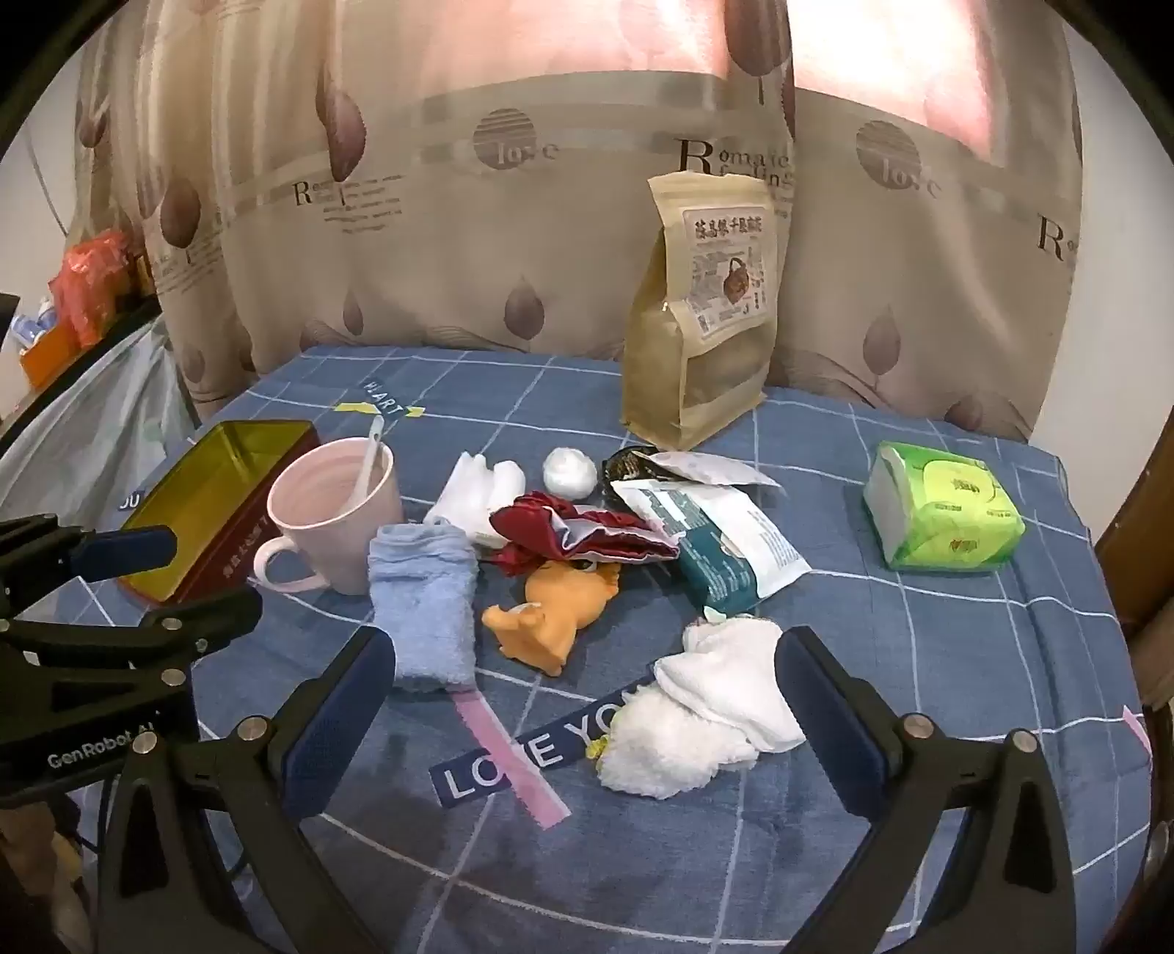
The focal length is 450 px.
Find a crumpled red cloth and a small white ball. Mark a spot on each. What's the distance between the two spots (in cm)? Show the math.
Crumpled red cloth: at (580, 531), depth ~ 23.3 cm
Small white ball: at (569, 472), depth ~ 34.9 cm
Difference in the image plane ~ 3.9 cm
Depth difference = 34.9 - 23.3 = 11.6 cm
Total distance = sqrt(difference in the image plane**2 + depth difference**2) = sqrt(3.9**2 + 11.6**2) = 12.2 cm
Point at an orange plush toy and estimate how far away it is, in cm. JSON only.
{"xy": [557, 617], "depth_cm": 23.6}
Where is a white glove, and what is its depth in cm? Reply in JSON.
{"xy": [477, 486], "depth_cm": 33.3}
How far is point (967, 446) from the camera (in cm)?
41.1
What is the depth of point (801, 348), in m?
0.473
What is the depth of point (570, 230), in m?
0.457
